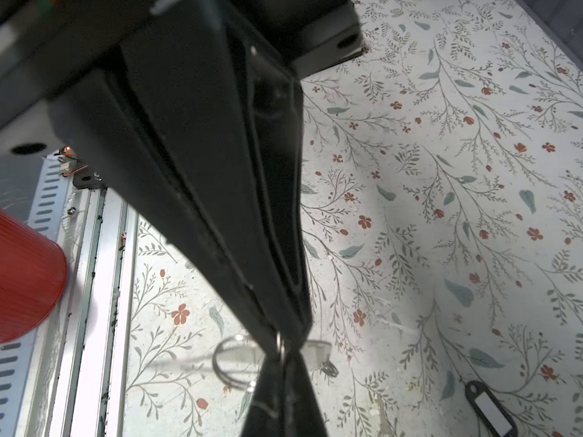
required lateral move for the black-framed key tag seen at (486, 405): right
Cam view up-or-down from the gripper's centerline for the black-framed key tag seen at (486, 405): down
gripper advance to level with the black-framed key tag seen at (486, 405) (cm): 10.6
